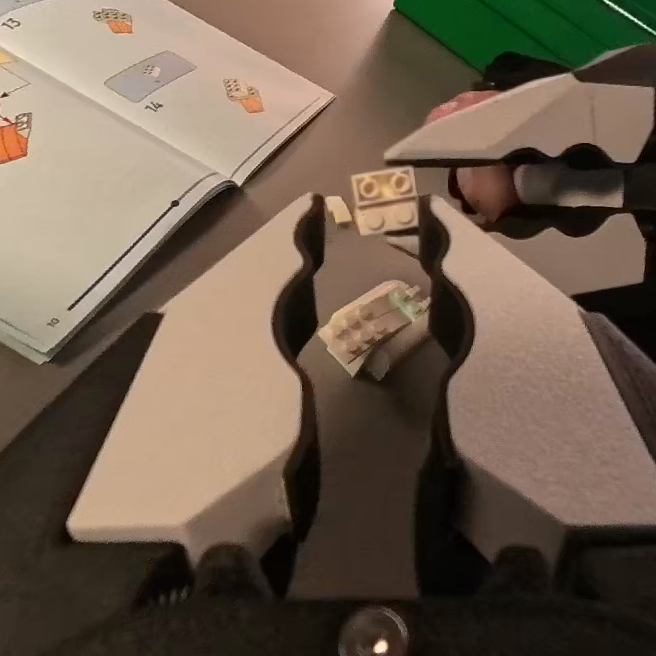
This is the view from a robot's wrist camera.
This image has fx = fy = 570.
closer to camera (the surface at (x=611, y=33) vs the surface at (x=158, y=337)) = the surface at (x=158, y=337)
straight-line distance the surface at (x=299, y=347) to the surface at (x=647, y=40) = 402 mm
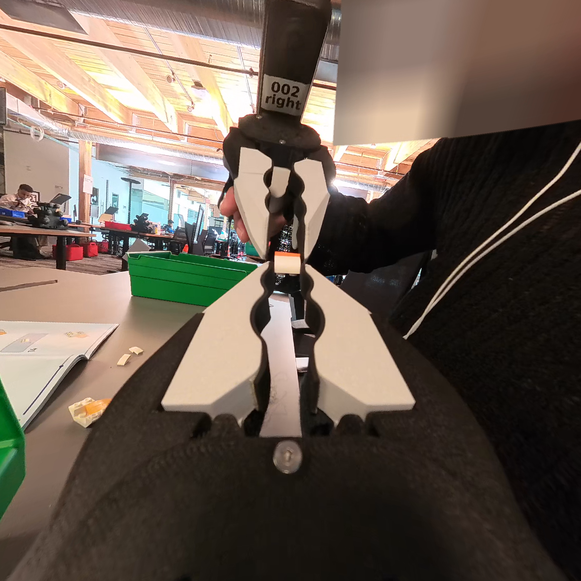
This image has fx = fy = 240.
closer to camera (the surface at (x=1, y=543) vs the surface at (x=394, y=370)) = the surface at (x=394, y=370)
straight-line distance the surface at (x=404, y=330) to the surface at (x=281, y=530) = 253 mm
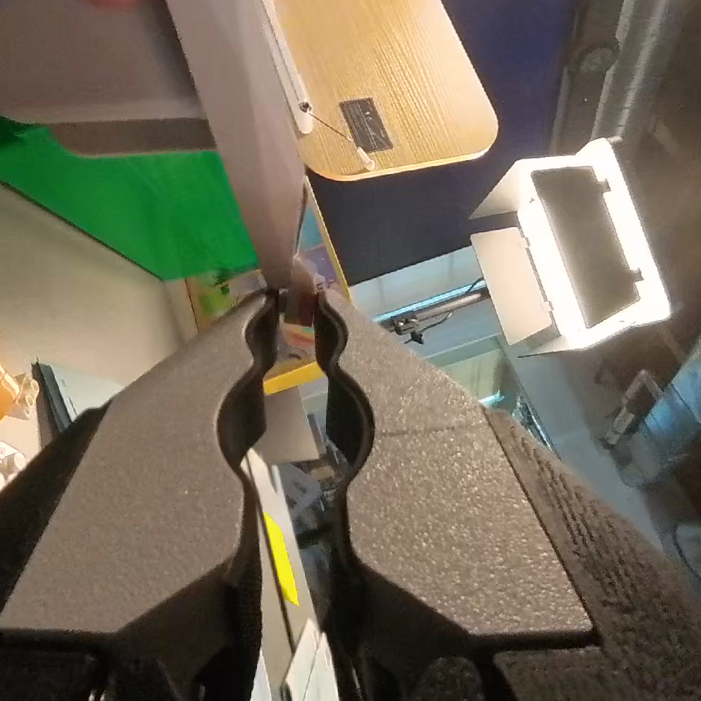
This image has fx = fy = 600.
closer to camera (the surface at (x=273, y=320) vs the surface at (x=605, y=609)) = the surface at (x=605, y=609)
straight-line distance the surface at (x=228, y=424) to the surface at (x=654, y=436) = 4802 mm
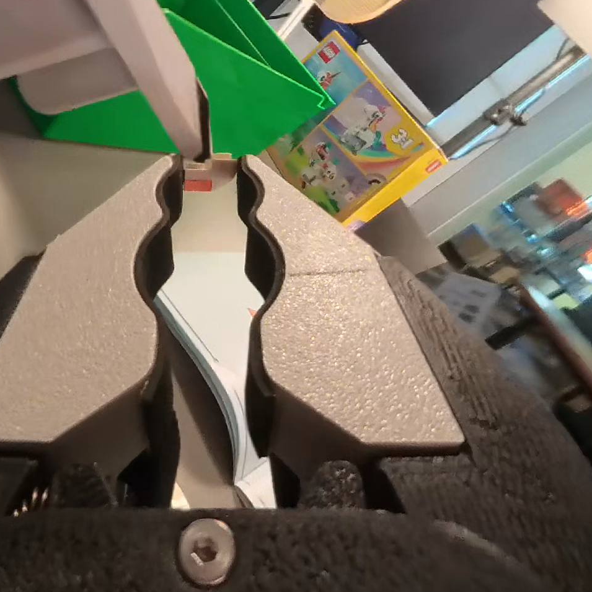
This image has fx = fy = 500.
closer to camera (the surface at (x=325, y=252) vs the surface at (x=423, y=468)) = the surface at (x=423, y=468)
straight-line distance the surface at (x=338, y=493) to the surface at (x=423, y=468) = 12 mm
